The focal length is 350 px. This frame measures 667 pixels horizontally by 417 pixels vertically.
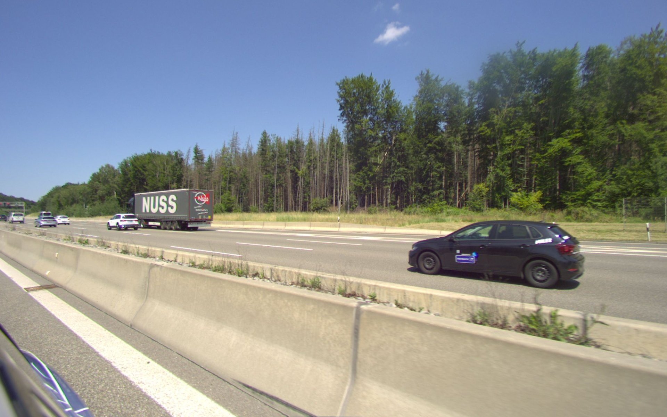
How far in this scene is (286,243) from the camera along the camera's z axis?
64.8 ft

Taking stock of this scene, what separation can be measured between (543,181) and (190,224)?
151ft

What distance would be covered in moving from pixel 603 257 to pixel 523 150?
56735 millimetres

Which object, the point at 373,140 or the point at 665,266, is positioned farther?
the point at 373,140

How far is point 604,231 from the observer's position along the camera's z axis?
25714 mm

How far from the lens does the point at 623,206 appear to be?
118 feet

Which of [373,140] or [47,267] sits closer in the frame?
[47,267]

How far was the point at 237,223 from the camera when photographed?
42515mm

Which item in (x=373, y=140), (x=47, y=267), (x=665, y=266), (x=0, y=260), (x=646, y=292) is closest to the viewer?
(x=665, y=266)

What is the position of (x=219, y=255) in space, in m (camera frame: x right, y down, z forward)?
(-4.28, 1.85, 13.58)

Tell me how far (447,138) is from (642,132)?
1044 inches

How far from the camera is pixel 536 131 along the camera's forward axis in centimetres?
5449

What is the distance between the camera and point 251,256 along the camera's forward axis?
1337cm

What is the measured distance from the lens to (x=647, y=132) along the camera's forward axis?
3476cm

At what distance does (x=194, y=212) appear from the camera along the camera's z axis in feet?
105

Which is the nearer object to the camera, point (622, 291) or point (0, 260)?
point (622, 291)

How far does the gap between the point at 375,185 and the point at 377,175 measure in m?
6.90

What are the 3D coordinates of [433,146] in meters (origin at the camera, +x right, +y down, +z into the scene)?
(17.01, -9.65, 56.34)

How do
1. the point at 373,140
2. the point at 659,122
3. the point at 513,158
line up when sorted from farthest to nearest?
the point at 373,140 → the point at 513,158 → the point at 659,122

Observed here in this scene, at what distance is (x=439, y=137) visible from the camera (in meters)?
55.4

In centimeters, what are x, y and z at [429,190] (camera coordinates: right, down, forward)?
(1696, -268, 5828)

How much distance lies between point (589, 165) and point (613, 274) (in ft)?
149

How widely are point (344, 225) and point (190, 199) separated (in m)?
14.6
